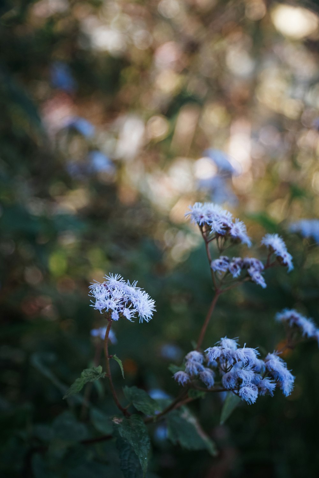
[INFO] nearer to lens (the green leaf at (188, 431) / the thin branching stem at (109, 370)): the thin branching stem
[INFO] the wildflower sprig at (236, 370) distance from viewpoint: 319 millimetres
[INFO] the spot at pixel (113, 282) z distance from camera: 322 millimetres
